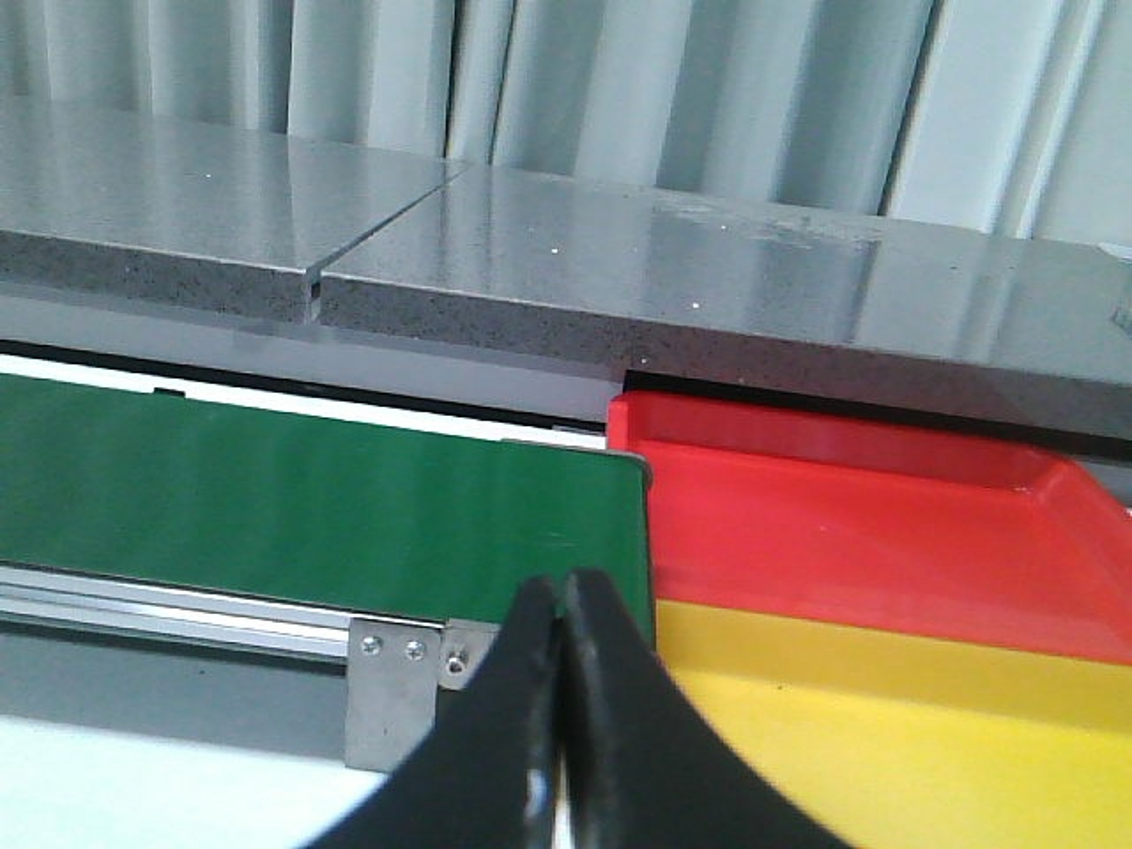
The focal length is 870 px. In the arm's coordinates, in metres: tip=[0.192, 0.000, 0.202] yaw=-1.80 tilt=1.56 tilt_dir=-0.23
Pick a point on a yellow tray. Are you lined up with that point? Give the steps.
Yellow tray: pixel (913, 741)
Spot straight below the gripper: below the image
Gap right in the image ≈ 0.162 m
Gap up in the image ≈ 0.205 m
Image right, in the arm's axes = (cos(yaw), sin(yaw)) = (cos(-1.80), sin(-1.80)) = (-0.227, -0.974)
Image up, in the arm's axes = (-sin(yaw), cos(yaw)) = (0.974, -0.227)
Move = gap right · image right + gap up · image up = 0.162 · (-0.227, -0.974) + 0.205 · (0.974, -0.227) = (0.163, -0.204) m
Target = tip + move = (0.192, 0.000) + (0.163, -0.204) = (0.355, -0.204) m
Distance to move = √(0.163² + (-0.204)²) = 0.261 m
Lined up (within 0.02 m)? 0.261 ≥ 0.02, so no
